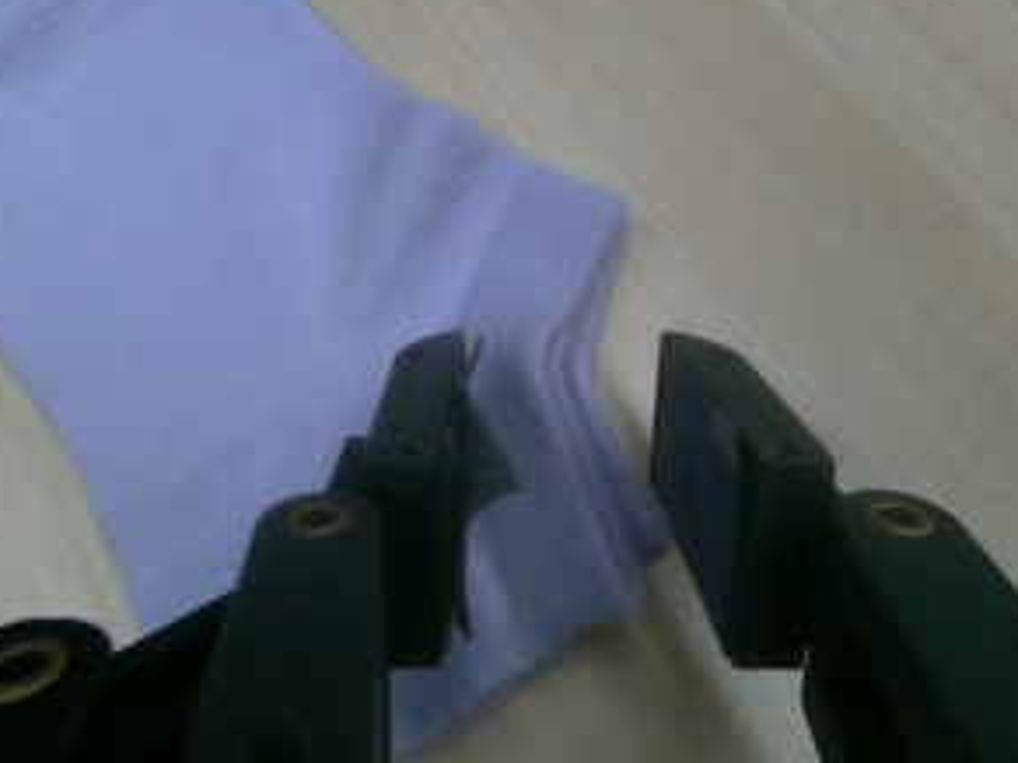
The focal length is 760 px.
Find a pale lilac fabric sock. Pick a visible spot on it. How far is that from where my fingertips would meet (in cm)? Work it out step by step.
Where the fingertips would meet: at (552, 387), depth ~ 11.2 cm
Pale lilac fabric sock: at (201, 211), depth ~ 14.0 cm
Ahead = object depth - fingertip depth = 14.0 - 11.2 = 2.8 cm
Right of the fingertips ~ -6.3 cm
Down from the fingertips ~ -3.1 cm
Total distance = sqrt(ahead**2 + right**2 + down**2) = sqrt(2.8**2 + (-6.3)**2 + (-3.1)**2) = 7.6 cm
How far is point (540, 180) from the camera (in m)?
0.136
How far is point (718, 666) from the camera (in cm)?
10.8
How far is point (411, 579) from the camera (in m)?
0.073
